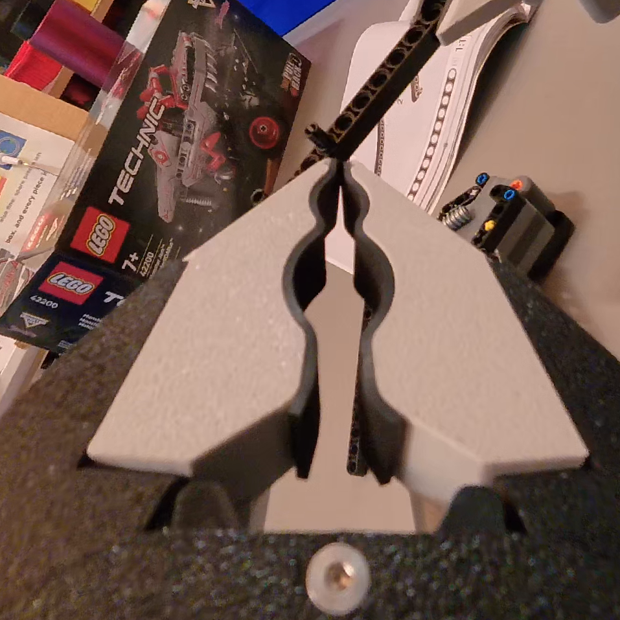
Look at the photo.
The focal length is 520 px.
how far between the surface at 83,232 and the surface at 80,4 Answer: 171.3 centimetres
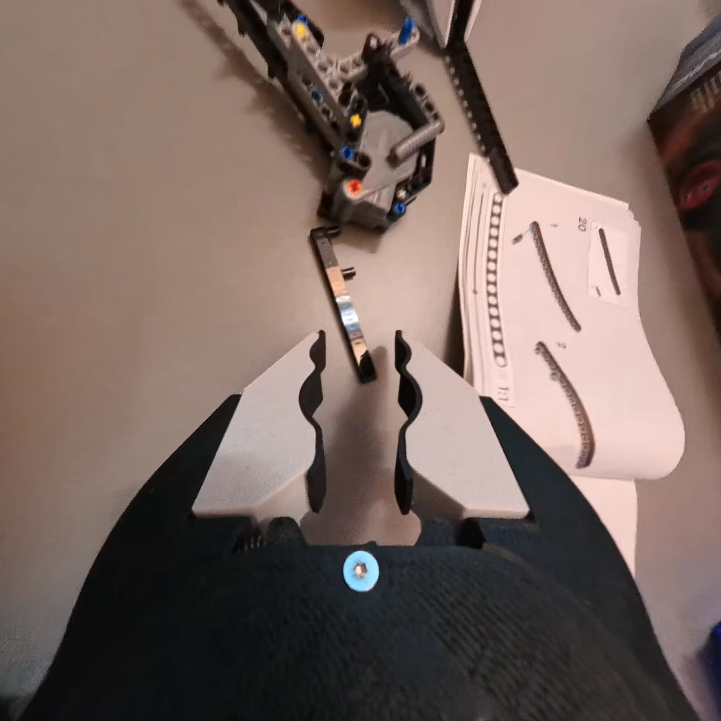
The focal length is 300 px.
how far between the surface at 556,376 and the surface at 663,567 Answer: 14.9 centimetres
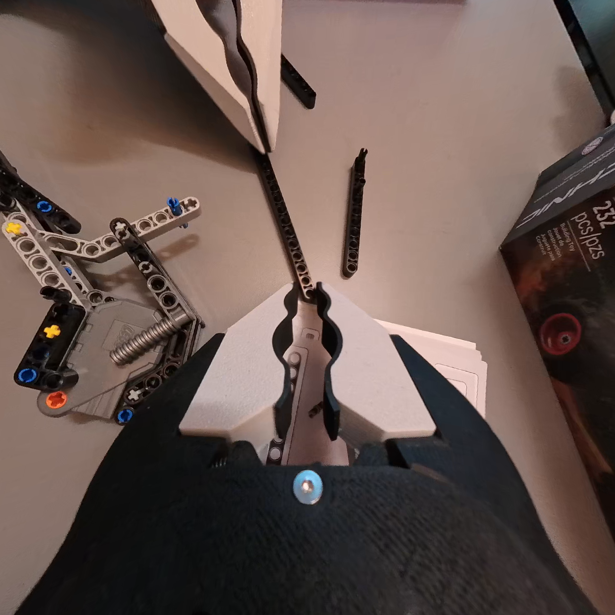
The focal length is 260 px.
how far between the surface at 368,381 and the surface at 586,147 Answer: 23.8 centimetres
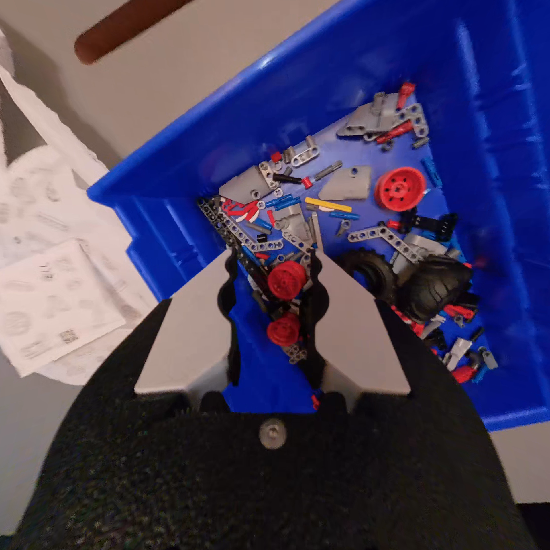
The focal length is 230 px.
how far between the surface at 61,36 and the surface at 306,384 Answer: 38.4 centimetres
